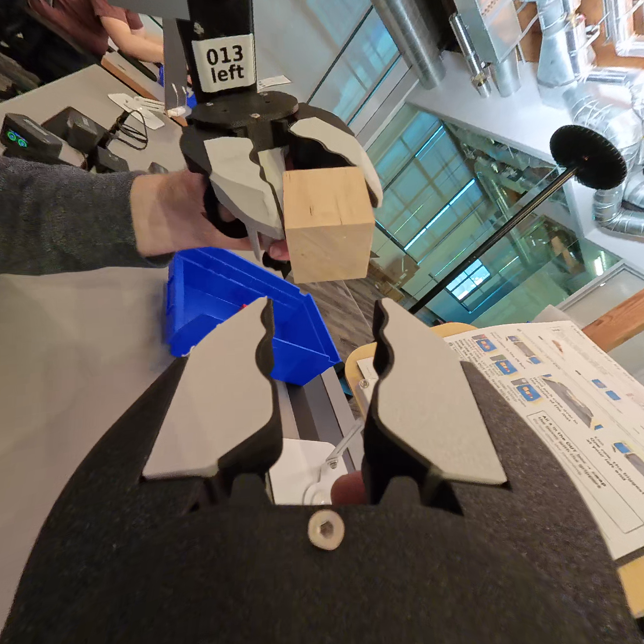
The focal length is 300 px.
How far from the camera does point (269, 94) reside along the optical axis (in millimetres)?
216

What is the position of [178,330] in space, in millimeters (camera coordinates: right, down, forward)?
(-195, 12, 401)

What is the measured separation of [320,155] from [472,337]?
15.21 inches

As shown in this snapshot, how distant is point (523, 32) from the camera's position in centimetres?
282.4

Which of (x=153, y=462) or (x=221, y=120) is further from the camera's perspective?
(x=221, y=120)

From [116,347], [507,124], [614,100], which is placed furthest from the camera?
[507,124]

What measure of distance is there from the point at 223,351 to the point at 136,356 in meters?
0.376

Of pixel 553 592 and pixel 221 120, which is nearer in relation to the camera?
pixel 553 592

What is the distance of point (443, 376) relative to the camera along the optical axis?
0.279 ft

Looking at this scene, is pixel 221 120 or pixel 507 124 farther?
pixel 507 124

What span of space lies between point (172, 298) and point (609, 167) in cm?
196.3

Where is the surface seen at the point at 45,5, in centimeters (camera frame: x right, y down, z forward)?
(-128.4, -146.5, 140.0)

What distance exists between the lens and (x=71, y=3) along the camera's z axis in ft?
4.670

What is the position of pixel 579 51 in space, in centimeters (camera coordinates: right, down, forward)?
(194.7, -204.4, 226.1)

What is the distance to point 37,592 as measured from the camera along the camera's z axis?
1.76 inches

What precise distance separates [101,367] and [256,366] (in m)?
0.364

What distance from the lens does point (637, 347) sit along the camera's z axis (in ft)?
9.475

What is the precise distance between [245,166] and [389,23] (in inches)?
217.06

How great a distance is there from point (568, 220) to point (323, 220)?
15.278 ft

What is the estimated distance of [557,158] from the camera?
63.91 inches

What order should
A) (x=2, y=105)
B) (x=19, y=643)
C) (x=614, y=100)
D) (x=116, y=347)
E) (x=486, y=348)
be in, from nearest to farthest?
(x=19, y=643) → (x=116, y=347) → (x=486, y=348) → (x=2, y=105) → (x=614, y=100)

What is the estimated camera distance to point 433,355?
92 mm

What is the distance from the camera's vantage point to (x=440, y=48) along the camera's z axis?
430.5 centimetres
